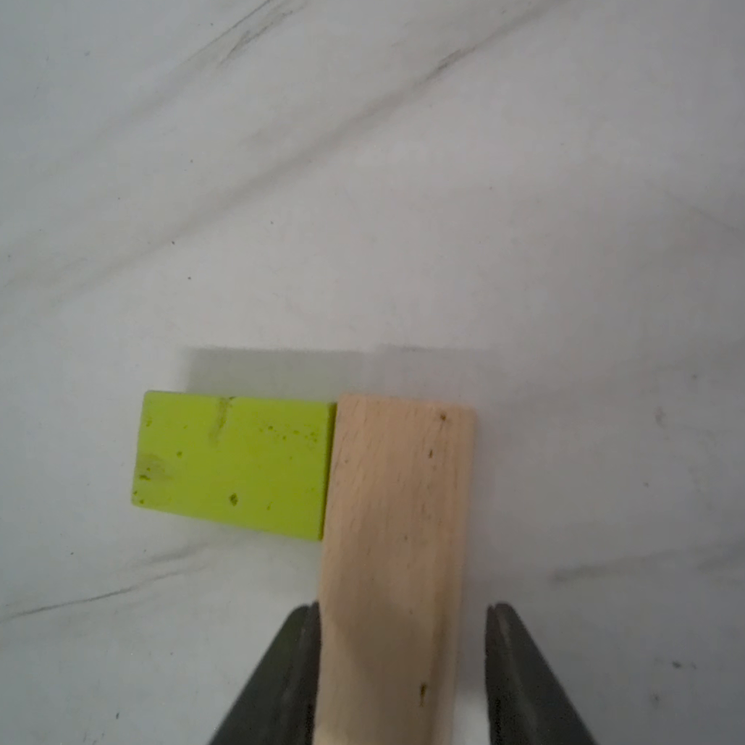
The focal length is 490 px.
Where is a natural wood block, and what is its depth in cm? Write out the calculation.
Pixel: (402, 442)
Edge pixels: (320, 590), (460, 600)
Size in pixels = √((460 − 320)² + (600 − 590)²) = 140 px
Physical size ≈ 2.8 cm
Distance from the camera = focal length × physical size / size in pixels = 490 × 2.8 / 140 = 9.8 cm
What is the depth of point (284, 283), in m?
0.132
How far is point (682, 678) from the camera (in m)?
0.088
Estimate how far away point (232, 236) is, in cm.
14.1
